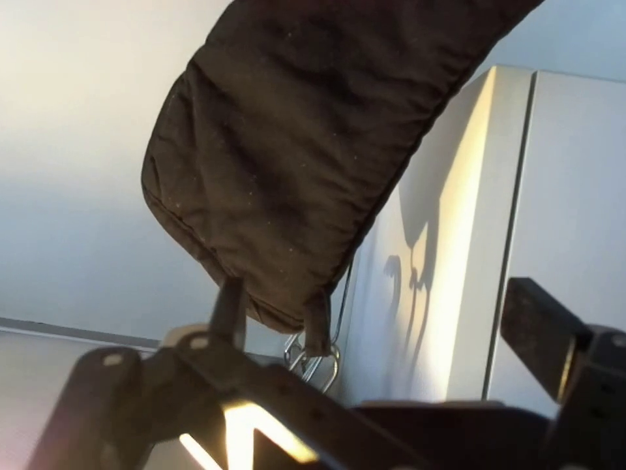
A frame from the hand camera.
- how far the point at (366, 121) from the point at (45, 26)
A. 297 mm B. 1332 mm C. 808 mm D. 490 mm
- D
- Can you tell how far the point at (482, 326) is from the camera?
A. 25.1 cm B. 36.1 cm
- A
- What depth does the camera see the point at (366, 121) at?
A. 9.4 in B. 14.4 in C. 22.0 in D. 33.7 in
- A
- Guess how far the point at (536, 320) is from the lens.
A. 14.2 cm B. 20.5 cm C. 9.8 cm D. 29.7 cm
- A
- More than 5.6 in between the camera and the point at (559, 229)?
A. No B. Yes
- B
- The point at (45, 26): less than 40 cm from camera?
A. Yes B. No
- B
